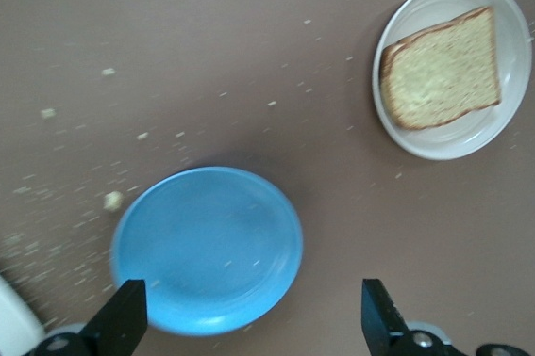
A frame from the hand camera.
**Splitting the photo into two halves along a vertical line through the gripper, is the bread slice at (440, 70) missing from the left or right part?**
Left

**Is the bread slice at (440, 70) in the direction the gripper goes when it moves right in the camera image?**
Yes

